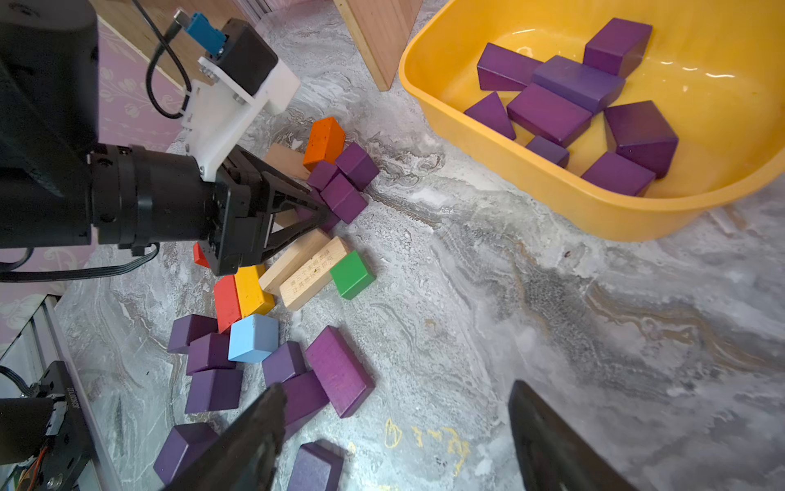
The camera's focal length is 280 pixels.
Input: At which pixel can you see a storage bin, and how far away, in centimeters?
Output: 552,200, 18.2 cm
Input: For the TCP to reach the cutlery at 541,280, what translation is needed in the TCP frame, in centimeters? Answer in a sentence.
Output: I don't see any cutlery in this image.
